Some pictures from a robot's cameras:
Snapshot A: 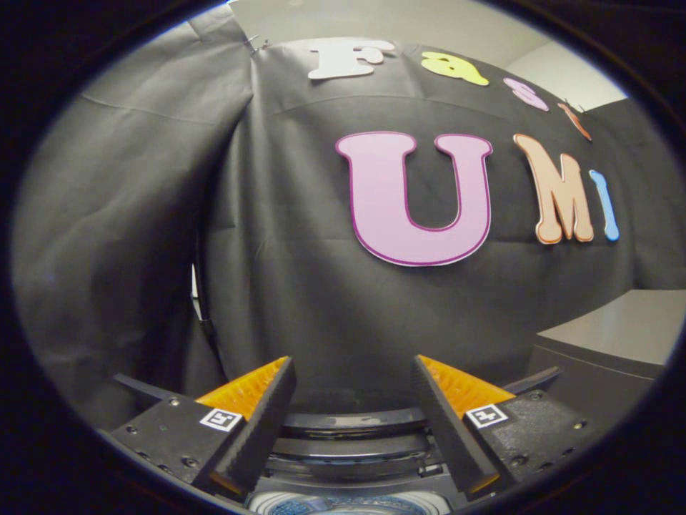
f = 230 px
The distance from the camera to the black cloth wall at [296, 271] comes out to 0.357 m.
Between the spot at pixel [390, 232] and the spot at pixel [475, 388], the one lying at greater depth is the spot at pixel [390, 232].
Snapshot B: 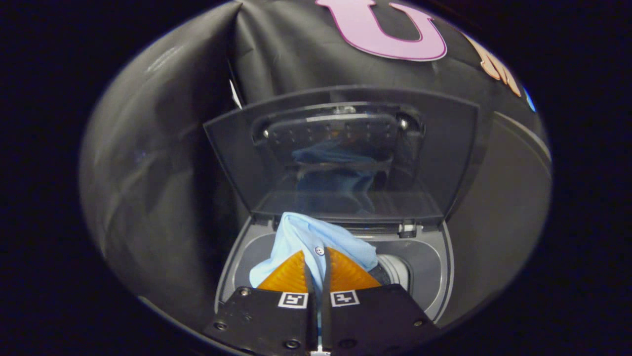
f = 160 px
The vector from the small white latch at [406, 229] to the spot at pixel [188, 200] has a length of 0.381 m.
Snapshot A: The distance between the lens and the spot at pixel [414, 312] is 0.341 m.
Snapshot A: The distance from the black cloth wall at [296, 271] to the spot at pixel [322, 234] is 0.077 m.
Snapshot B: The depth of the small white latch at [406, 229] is 0.218 m.
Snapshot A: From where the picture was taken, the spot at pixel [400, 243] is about 0.345 m away.
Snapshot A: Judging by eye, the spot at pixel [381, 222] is 0.347 m from the camera.
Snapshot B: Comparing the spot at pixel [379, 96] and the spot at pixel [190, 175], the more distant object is the spot at pixel [190, 175].
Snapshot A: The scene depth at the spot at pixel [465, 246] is 0.334 m.
